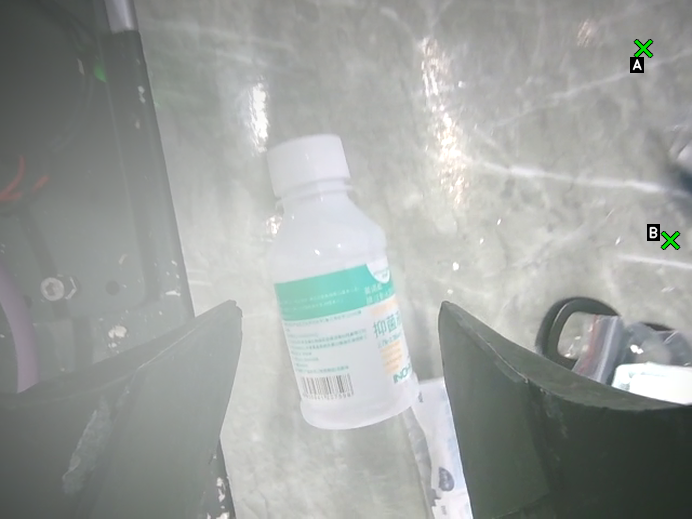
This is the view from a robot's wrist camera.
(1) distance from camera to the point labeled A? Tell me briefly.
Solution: About 6.7 inches.
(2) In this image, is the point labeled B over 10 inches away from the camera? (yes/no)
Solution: No
